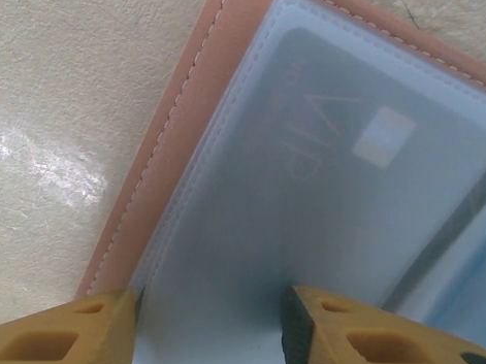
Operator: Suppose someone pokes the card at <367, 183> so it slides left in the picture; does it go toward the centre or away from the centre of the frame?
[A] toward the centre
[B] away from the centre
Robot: [A]
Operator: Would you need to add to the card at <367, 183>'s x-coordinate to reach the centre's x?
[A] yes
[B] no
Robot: [B]
